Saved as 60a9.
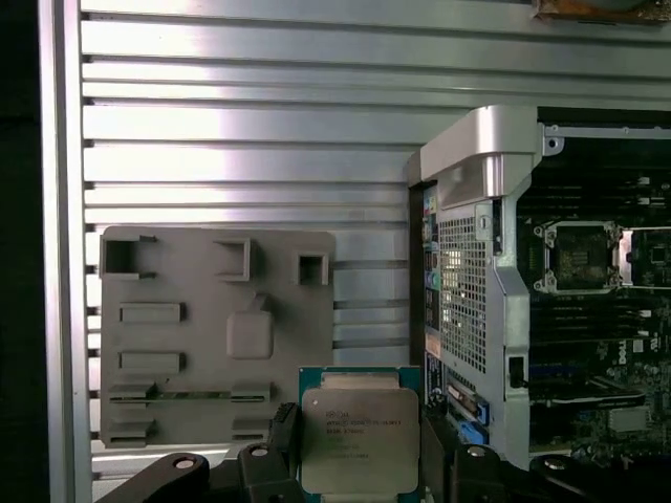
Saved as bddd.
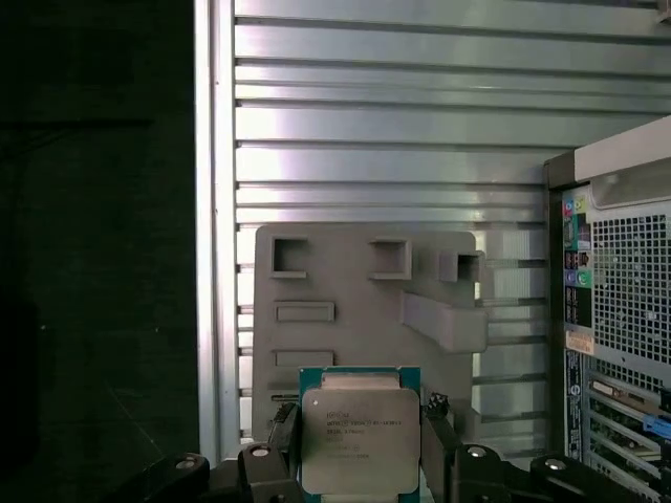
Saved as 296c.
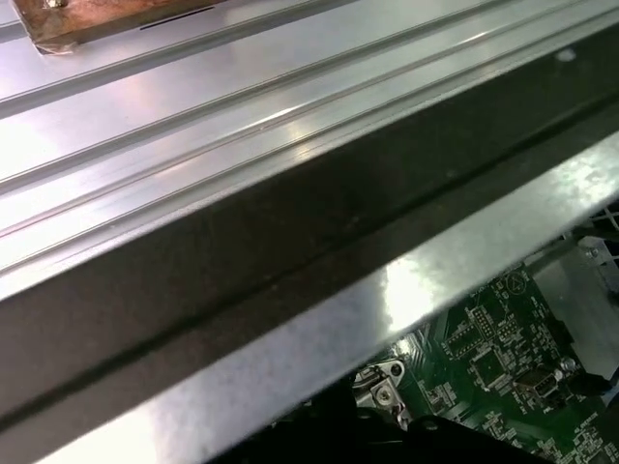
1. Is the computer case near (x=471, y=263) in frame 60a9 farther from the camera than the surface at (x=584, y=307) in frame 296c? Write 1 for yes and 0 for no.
1
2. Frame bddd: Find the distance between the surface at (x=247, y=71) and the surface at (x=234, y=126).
Roughly 5.5 centimeters.
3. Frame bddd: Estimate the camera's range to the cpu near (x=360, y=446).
Roughly 14.9 centimeters.
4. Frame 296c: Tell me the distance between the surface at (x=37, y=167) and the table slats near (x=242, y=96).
Roughly 11.1 centimeters.
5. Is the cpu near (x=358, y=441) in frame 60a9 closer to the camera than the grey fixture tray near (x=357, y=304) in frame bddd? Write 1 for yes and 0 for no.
1
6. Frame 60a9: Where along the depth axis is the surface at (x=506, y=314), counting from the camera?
Roughly 25.8 centimeters.
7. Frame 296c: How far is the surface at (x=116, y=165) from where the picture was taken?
Roughly 19.7 centimeters.
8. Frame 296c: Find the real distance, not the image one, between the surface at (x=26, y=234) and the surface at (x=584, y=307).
Roughly 31.3 centimeters.
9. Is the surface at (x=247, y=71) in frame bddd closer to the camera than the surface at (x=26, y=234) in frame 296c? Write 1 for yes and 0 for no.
0
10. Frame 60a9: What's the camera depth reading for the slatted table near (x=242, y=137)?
Roughly 40.5 centimeters.
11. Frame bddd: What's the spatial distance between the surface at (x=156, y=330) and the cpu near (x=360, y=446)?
Roughly 115.9 centimeters.
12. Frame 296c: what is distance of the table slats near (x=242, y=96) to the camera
Roughly 21.9 centimeters.
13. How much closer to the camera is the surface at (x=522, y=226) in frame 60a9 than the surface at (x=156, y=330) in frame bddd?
75.8 centimeters.
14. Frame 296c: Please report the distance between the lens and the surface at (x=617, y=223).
Roughly 22.3 centimeters.
